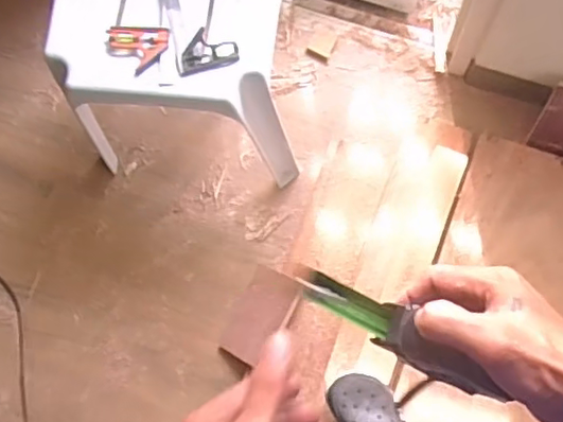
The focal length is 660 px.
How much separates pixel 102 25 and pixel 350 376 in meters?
0.770

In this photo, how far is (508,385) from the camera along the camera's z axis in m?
0.389

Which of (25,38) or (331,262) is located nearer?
(331,262)

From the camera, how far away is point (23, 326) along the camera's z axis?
4.734 ft

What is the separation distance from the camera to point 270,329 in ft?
4.566

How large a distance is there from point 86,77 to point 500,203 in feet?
2.776

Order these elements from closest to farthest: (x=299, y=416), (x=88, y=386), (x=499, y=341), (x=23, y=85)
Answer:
1. (x=499, y=341)
2. (x=299, y=416)
3. (x=88, y=386)
4. (x=23, y=85)

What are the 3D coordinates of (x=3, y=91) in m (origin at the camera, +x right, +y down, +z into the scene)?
(-0.630, -0.271, 1.514)

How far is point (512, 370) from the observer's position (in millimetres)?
378

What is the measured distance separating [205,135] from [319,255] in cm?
37.1

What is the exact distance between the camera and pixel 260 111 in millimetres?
1143

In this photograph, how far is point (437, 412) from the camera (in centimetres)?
128.7

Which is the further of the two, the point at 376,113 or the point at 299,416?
the point at 376,113

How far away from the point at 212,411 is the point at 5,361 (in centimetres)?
118.0

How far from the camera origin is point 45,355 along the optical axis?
4.643 ft

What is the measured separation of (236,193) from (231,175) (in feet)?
0.138

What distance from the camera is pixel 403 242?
1.374 metres

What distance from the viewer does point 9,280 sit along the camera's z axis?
1474mm

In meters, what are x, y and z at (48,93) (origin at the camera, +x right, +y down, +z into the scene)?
(-0.532, -0.268, 1.520)

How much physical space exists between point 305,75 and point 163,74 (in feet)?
1.594

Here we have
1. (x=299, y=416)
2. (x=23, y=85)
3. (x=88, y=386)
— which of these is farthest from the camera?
(x=23, y=85)

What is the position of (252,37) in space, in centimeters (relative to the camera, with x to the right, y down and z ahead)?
(-4.7, -28.3, 107.6)

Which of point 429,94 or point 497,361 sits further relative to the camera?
point 429,94
